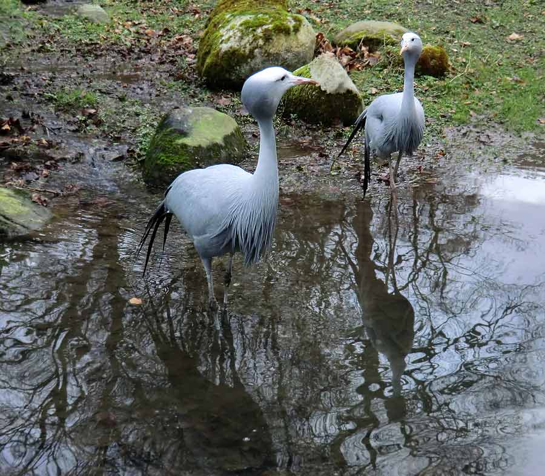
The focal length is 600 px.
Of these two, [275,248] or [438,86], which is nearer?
[275,248]

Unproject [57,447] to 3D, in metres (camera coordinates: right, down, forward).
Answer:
(-1.19, 1.16, 3.31)

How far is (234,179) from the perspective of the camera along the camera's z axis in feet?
13.9

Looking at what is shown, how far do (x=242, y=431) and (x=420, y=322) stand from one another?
5.84 ft

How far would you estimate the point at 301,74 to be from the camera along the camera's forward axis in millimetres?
8391

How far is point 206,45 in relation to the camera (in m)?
9.48

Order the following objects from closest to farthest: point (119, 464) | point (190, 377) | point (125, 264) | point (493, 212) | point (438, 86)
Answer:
1. point (119, 464)
2. point (190, 377)
3. point (125, 264)
4. point (493, 212)
5. point (438, 86)

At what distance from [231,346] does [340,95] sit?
4.89 meters

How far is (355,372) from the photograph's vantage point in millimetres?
4012

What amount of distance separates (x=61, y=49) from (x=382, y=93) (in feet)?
19.1

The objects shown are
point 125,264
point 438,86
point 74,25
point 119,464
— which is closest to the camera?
point 119,464

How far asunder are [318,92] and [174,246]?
3703 mm

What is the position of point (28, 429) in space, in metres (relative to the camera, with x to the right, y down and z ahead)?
(-1.40, 1.09, 3.42)

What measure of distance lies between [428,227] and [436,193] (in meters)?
0.80

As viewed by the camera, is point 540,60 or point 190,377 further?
point 540,60

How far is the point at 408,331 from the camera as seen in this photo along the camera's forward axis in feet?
14.8

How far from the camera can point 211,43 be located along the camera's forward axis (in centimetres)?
940

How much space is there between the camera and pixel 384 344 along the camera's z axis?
14.3 feet

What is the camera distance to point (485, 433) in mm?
3371

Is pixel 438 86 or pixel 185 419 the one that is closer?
pixel 185 419

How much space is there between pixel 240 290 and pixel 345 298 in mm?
868

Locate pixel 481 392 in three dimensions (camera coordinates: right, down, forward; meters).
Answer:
(1.32, 0.97, 3.77)

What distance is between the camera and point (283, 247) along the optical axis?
18.3 ft
